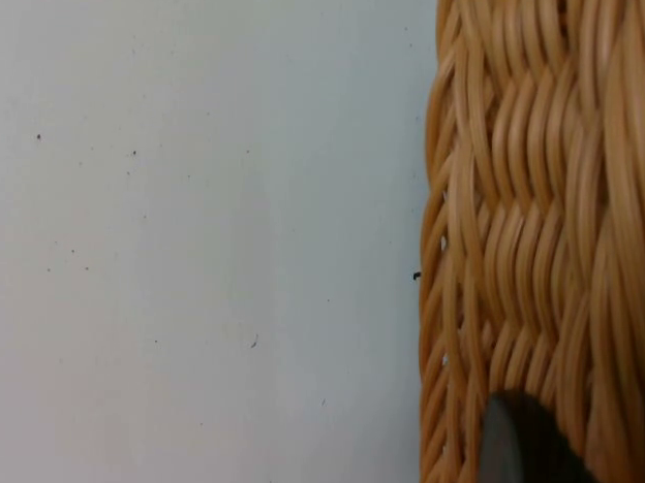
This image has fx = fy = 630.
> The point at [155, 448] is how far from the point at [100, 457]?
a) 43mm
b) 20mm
b
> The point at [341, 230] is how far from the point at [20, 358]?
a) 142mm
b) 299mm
a
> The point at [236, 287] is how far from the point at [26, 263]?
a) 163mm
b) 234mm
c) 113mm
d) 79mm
d
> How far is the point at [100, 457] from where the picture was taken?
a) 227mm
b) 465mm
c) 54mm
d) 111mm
a
